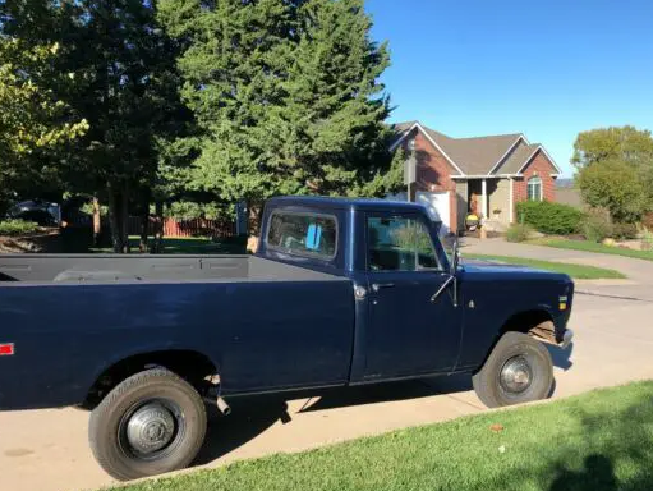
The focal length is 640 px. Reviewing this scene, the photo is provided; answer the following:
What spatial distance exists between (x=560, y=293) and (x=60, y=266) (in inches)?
183

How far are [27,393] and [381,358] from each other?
8.36 feet

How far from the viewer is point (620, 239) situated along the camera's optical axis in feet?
113

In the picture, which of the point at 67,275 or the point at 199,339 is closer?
the point at 199,339

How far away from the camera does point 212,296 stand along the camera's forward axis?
427cm

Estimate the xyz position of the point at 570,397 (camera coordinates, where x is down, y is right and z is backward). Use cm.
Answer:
(144, 231, -606)

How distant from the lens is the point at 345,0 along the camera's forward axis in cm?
2052

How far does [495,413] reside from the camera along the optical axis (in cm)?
557

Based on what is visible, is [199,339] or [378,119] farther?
[378,119]

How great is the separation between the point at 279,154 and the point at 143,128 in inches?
152

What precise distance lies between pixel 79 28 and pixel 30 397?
1609 centimetres

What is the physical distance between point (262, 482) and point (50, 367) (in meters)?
1.46

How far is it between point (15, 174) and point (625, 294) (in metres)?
15.9

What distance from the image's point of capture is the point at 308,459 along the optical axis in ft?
14.2

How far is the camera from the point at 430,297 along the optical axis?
5.26 meters

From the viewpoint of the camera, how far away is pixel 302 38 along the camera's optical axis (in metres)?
19.7

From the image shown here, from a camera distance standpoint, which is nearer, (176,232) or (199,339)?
(199,339)

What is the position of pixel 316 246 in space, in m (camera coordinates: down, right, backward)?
(0.01, -0.09, -5.51)

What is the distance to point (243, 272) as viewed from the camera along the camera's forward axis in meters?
6.36

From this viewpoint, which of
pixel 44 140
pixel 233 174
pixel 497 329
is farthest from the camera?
pixel 233 174

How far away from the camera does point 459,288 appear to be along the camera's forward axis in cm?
548

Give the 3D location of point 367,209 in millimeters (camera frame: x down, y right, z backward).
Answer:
(-294, 330, -5178)

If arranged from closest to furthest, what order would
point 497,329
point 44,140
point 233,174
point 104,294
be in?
point 104,294
point 497,329
point 44,140
point 233,174
